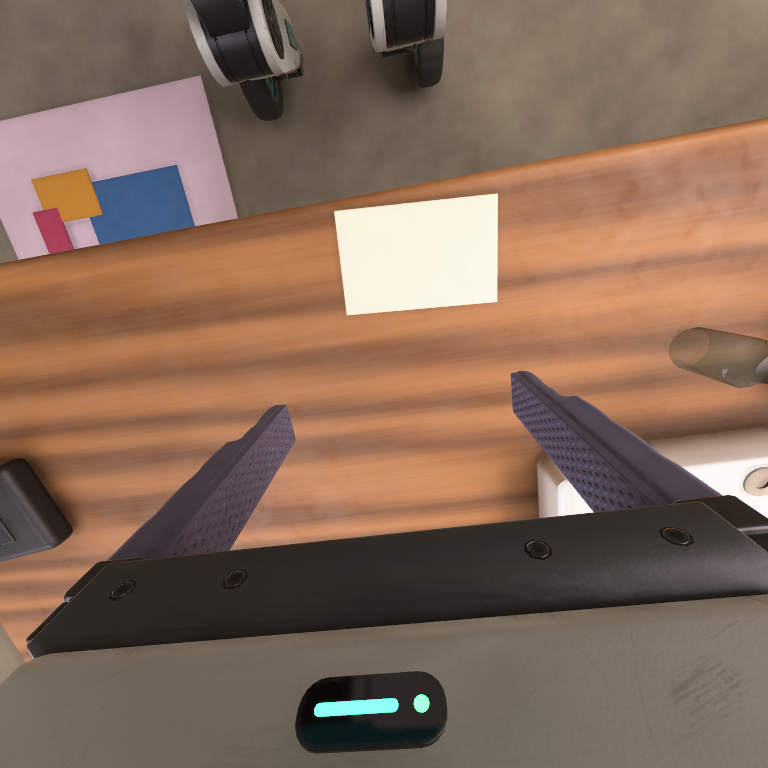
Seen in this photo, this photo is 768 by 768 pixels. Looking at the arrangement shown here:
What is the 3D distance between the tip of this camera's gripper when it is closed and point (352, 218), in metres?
0.191

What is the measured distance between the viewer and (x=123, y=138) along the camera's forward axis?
973 mm

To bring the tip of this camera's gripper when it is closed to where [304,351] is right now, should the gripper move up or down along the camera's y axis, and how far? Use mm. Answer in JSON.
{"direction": "up", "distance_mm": 46}

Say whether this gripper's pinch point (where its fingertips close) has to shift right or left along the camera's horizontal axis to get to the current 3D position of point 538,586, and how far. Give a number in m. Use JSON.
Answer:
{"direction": "right", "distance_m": 0.017}

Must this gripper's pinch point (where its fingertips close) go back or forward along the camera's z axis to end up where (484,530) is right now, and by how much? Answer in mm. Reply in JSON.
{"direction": "back", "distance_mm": 135}

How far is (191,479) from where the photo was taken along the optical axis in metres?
0.137

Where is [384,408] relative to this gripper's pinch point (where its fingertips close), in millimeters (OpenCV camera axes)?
(-8, 11, 157)

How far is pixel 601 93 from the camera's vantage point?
908mm

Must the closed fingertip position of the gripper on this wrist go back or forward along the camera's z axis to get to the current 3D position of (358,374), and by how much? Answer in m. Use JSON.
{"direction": "forward", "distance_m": 0.147}

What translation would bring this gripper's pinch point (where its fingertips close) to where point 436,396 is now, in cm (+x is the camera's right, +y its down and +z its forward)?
(4.4, -0.1, 15.1)

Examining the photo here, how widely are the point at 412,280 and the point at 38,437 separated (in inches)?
17.21

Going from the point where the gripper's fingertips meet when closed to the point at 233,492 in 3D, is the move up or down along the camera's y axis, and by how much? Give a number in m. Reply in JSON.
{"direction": "down", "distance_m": 0.028}

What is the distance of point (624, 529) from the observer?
6.7 cm

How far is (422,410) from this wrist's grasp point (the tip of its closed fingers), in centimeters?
16.0

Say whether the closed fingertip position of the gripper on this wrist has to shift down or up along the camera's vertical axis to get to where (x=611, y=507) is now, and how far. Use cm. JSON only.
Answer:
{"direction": "down", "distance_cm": 2.3}

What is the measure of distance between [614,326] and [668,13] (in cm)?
109.1

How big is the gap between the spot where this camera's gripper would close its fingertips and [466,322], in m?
0.162

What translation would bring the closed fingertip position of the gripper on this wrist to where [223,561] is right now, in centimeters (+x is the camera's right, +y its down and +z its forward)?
(-4.3, 2.4, -13.2)

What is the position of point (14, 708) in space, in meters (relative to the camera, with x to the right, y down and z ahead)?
(-0.054, 0.048, 0.052)

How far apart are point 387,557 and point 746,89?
1.450 m
